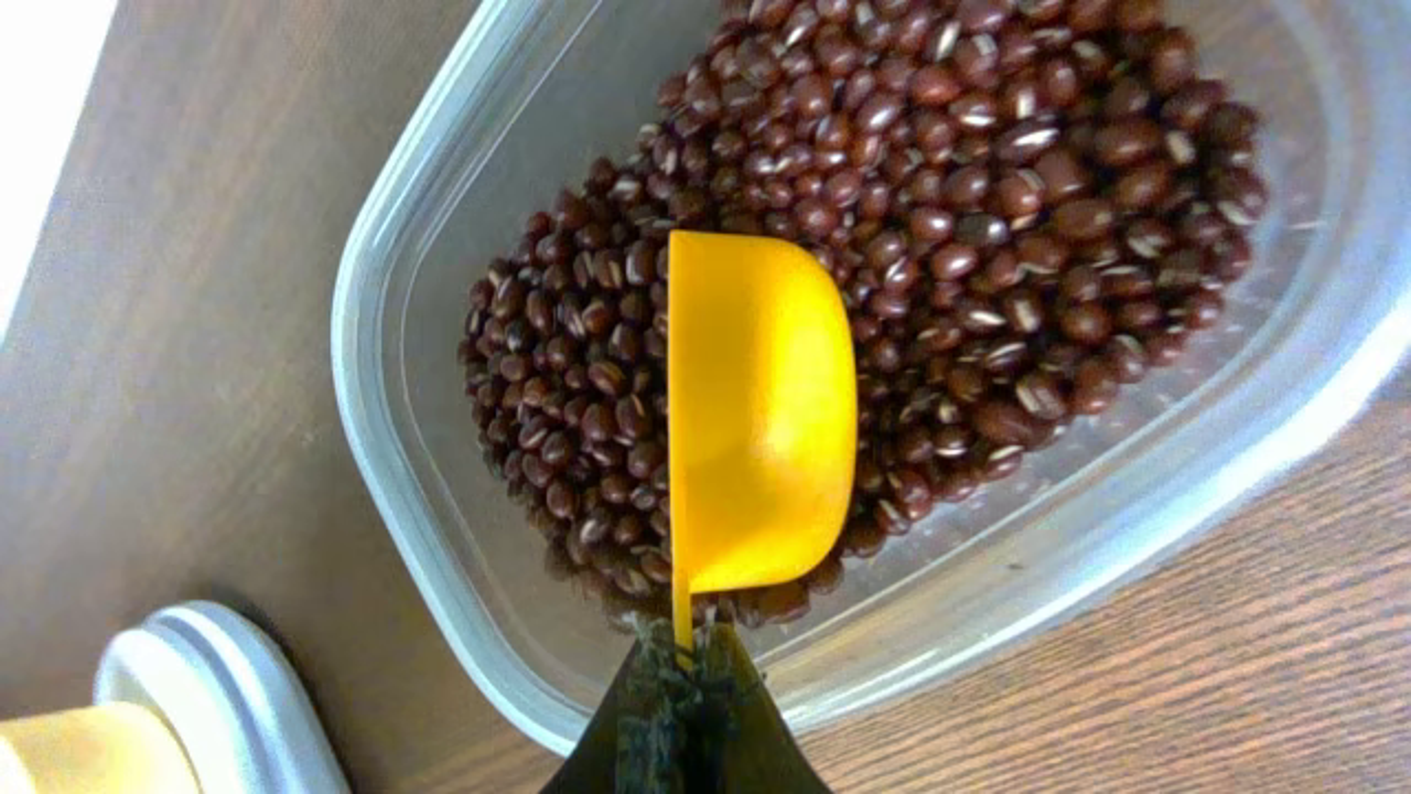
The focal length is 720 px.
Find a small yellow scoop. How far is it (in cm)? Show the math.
Pixel: (761, 373)
Opposite edges: (671, 440), (854, 440)
Span in pixels = 854 − 671 = 183 px
Real span ≈ 2.7 cm
Distance = focal length × real span / span in pixels = 720 × 2.7 / 183 = 10.6 cm
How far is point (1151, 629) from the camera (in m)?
0.14
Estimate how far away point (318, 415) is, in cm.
28.5
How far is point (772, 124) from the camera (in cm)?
12.3
